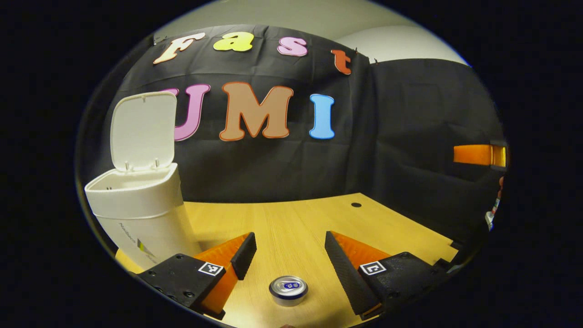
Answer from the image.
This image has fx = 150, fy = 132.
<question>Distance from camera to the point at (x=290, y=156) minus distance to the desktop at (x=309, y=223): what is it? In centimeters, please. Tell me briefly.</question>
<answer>25.1 centimetres, approximately.</answer>
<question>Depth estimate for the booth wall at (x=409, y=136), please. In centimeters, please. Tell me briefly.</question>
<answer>It's about 59.7 centimetres away.</answer>
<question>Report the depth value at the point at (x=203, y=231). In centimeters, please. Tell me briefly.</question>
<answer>35.9 centimetres or so.</answer>
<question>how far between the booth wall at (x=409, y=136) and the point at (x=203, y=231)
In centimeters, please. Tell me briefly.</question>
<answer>About 106.9 centimetres.</answer>
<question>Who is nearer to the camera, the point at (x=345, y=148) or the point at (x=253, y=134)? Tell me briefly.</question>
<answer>It's the point at (x=253, y=134).</answer>
